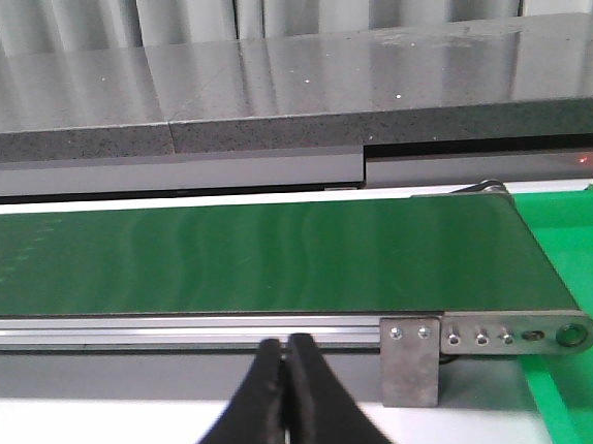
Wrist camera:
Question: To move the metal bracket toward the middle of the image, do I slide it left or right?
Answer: left

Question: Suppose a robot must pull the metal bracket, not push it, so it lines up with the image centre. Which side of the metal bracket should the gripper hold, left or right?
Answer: left

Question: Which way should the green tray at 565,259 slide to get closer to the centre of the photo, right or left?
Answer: left

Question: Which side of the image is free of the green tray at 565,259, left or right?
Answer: left

